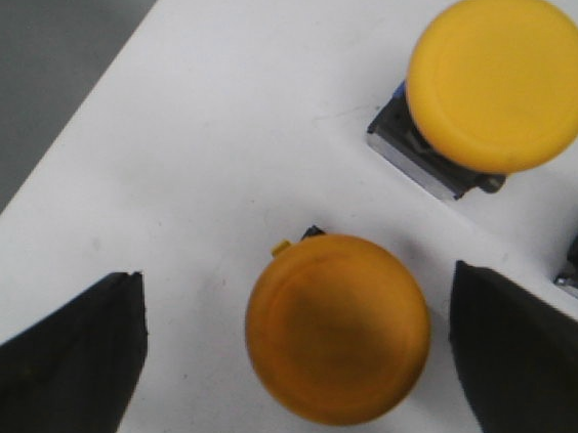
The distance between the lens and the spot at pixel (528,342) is 4 in.
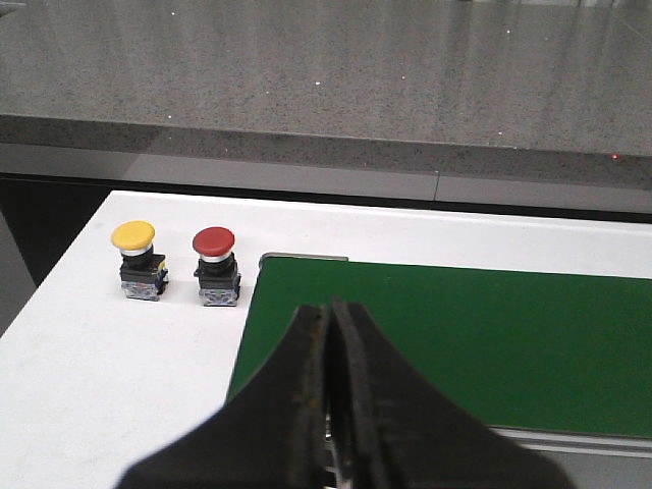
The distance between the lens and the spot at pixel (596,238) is 23 in.
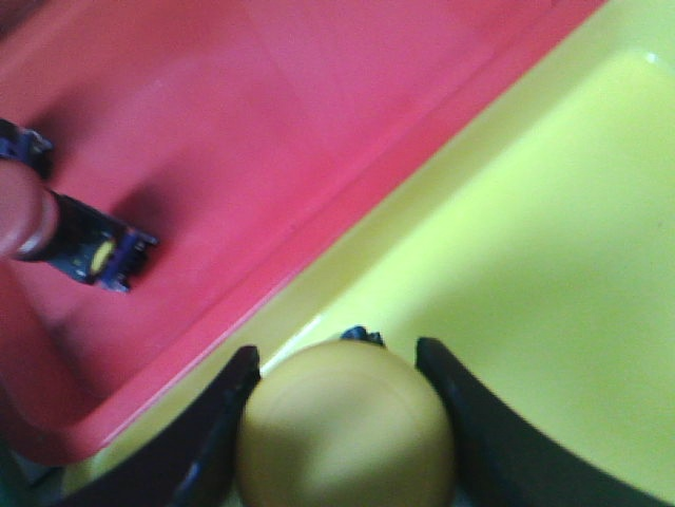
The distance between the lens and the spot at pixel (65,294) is 10 in.
